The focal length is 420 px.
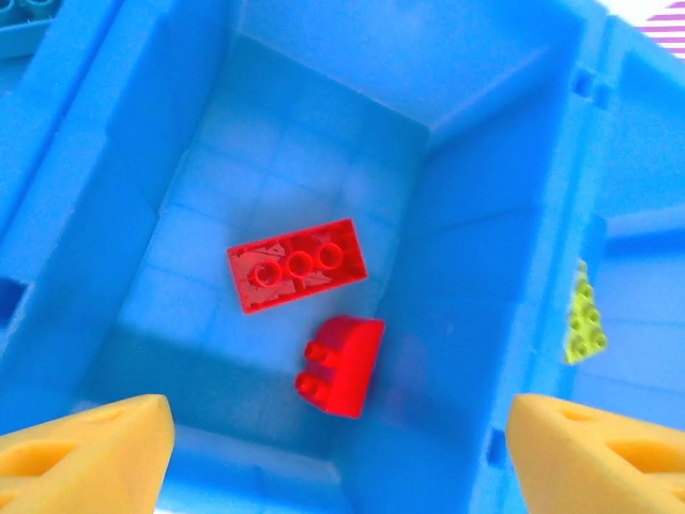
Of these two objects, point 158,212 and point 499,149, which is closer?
point 499,149

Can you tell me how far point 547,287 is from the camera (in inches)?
5.61

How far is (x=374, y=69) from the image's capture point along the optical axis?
22.0 cm

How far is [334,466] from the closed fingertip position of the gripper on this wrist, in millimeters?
142

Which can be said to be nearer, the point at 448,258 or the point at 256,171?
the point at 448,258

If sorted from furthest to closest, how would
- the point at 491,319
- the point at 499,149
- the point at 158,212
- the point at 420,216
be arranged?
the point at 420,216, the point at 158,212, the point at 499,149, the point at 491,319

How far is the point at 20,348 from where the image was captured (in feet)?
0.336

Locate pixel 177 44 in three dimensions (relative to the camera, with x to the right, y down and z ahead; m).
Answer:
(-0.052, -0.069, 0.135)

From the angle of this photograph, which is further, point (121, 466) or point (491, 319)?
point (491, 319)

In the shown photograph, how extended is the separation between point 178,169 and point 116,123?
105 millimetres

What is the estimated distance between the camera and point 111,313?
0.609ft

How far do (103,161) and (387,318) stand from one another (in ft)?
0.515

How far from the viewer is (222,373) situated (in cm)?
21.2

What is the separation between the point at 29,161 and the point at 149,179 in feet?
0.222

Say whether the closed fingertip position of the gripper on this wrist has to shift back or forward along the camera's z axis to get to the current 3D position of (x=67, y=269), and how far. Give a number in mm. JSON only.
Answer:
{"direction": "forward", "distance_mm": 20}

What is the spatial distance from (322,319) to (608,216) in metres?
0.215

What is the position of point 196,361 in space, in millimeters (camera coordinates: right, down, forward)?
(-70, 51, 208)

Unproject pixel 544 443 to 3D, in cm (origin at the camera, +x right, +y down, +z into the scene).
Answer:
(3.9, 3.5, 7.9)

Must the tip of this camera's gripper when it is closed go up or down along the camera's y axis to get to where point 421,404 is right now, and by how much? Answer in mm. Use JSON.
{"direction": "down", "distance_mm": 24}

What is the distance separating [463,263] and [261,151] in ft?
0.401

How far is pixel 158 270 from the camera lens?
206 millimetres

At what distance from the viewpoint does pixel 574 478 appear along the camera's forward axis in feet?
0.226

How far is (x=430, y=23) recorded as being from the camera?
0.180 meters

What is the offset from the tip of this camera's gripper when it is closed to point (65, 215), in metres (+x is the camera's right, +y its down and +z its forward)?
(-0.066, -0.045, 0.008)

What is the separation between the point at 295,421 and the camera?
0.220m

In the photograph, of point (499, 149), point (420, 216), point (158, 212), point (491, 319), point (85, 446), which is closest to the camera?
point (85, 446)

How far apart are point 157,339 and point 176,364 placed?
0.015m
